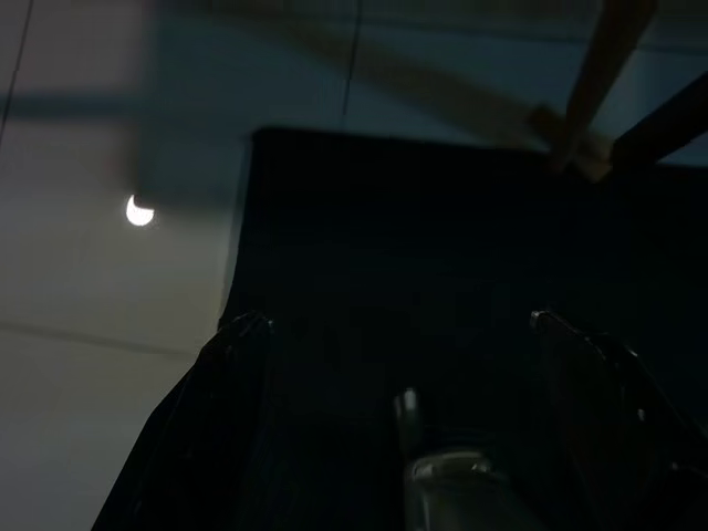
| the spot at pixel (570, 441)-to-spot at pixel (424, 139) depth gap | 64.7 centimeters |
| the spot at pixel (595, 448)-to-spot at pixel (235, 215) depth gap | 64.1 centimeters |
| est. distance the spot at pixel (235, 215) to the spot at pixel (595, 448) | 69.5 centimeters |
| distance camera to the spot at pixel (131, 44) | 80.9 centimeters |
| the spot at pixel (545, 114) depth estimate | 72.6 centimeters |
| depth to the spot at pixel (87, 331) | 68.7 centimeters |
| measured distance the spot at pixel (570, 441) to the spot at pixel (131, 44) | 95.6 centimeters |
